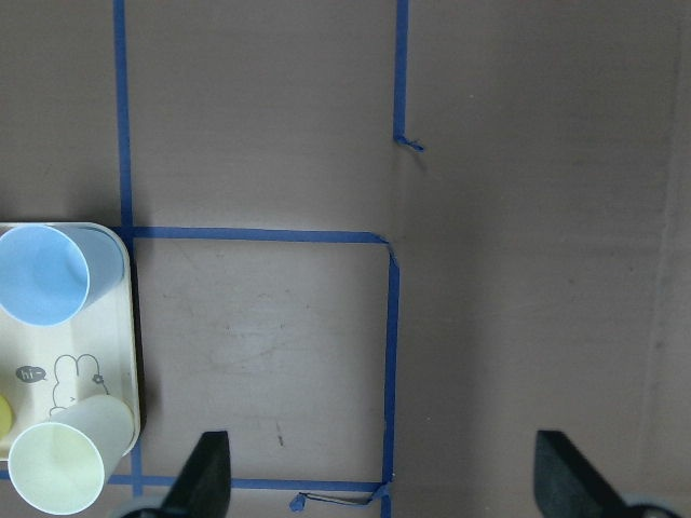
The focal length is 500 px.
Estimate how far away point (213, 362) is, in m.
0.47
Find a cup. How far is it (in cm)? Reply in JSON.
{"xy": [58, 269], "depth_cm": 44.1}
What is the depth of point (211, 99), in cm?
43.3
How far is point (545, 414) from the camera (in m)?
0.47
